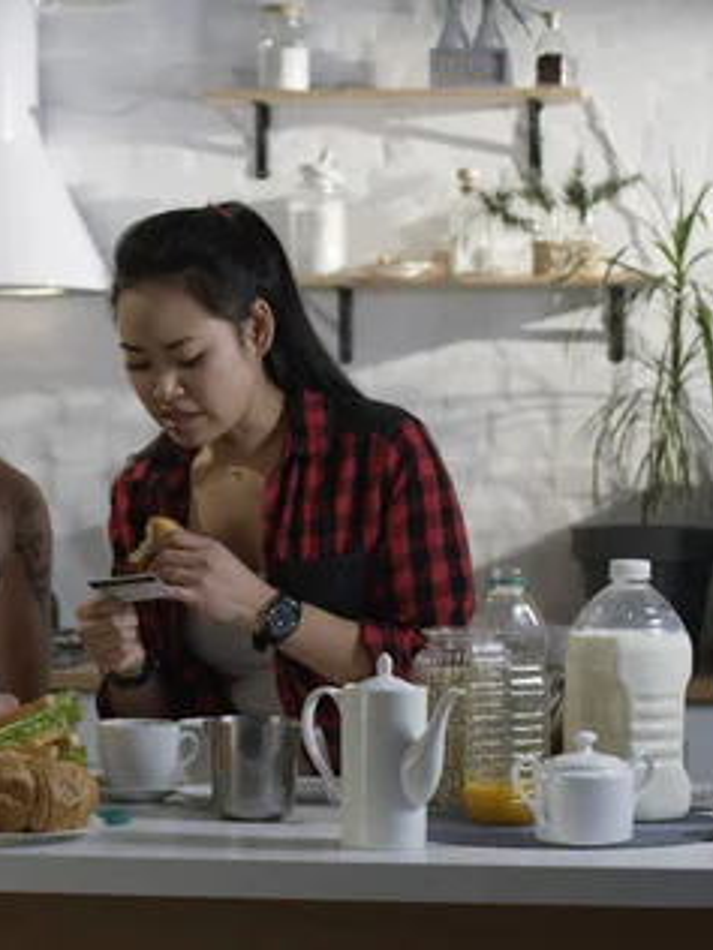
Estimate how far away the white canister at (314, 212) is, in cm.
554.7
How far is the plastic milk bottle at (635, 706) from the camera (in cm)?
271.9
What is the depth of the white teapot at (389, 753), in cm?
253.1
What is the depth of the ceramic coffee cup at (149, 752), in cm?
283.2
